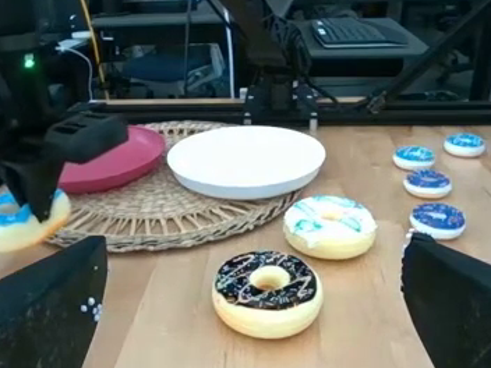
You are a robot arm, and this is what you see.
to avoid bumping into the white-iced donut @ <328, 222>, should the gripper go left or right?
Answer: left
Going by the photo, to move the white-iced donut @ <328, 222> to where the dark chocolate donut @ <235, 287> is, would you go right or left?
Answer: left
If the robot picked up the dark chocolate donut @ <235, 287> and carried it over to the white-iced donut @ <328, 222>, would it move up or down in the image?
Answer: up
